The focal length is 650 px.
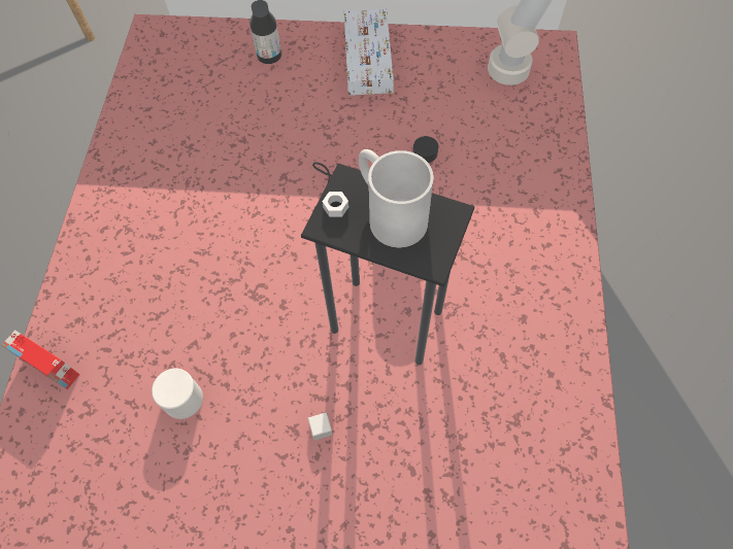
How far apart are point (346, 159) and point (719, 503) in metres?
1.121

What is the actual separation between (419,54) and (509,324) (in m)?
0.582

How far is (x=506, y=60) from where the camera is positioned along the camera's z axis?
1.181 m

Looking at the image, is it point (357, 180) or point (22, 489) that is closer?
point (357, 180)

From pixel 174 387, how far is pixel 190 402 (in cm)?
2.9

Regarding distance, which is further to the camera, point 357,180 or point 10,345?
point 10,345

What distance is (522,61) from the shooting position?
1.188 m

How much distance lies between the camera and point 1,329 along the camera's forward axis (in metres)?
1.667

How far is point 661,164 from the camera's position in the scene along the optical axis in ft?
6.107

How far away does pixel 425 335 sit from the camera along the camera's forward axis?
862 millimetres

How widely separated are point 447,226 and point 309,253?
0.372 m

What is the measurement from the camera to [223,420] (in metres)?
0.935

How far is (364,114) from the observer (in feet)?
3.900

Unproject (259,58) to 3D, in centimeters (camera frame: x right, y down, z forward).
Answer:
(-20.7, -41.8, 124.7)

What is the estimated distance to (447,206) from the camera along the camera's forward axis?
2.452 feet

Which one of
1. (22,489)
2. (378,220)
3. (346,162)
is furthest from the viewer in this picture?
(346,162)

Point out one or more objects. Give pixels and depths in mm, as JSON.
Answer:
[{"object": "mug", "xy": [397, 184], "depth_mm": 725}, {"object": "box", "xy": [40, 359], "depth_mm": 912}, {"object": "block", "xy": [320, 426], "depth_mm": 901}]

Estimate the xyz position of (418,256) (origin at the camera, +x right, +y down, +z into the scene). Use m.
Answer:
(0.057, -0.019, 0.718)
